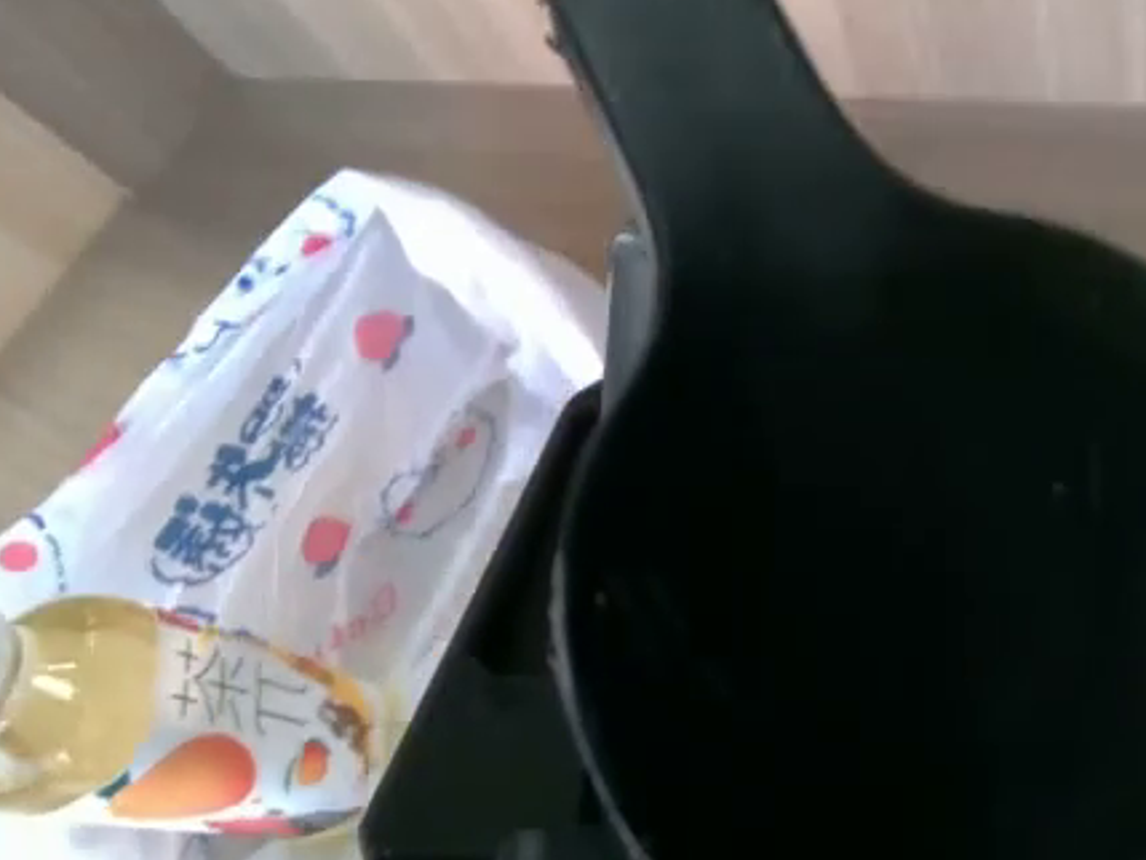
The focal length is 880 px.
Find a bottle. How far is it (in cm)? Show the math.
Location: (110, 711)
Endpoints: (97, 821), (120, 601)
Apparent size = √((120 - 97)² + (821 - 601)²) = 221 px
True size ≈ 6.8 cm
Distance from the camera = focal length × true size / apparent size = 880 × 6.8 / 221 = 27.1 cm
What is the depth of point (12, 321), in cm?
71.0
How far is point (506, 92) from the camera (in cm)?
57.8
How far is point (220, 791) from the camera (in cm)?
29.6
